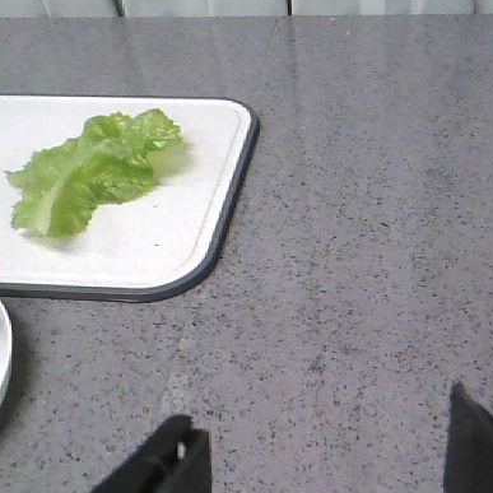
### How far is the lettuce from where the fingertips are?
409 mm.

